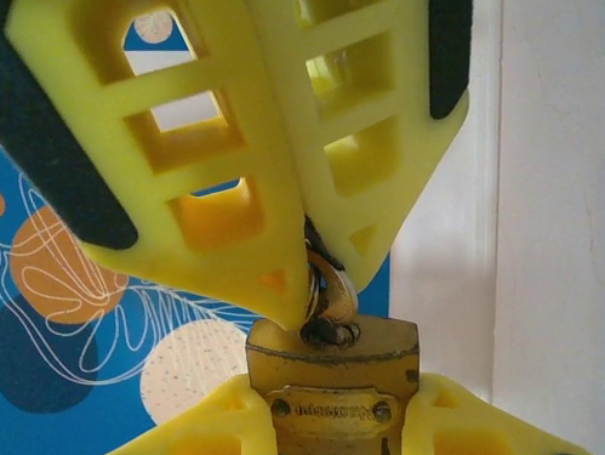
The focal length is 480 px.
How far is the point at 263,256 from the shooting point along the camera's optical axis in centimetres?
7.4

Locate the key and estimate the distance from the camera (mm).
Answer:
(334, 303), 84 mm

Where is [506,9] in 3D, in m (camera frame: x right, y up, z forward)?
(0.237, 0.254, 0.538)

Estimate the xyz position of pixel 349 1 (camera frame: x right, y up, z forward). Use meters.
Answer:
(0.006, 0.031, 0.064)

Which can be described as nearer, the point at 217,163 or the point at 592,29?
the point at 217,163

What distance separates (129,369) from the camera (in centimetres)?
62.5

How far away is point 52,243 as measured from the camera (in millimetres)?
632

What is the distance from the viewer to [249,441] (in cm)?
7.1

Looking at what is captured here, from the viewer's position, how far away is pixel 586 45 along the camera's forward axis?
34.2 cm

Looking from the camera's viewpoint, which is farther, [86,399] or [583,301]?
[86,399]

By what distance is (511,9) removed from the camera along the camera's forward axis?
518 millimetres

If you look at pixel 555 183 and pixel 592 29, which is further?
pixel 555 183

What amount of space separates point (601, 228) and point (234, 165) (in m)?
0.328

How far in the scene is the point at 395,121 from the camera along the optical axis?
7.2 cm

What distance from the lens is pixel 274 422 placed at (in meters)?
0.074

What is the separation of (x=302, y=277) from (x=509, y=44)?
543mm

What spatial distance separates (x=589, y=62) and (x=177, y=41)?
0.480 meters

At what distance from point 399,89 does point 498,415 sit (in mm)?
52
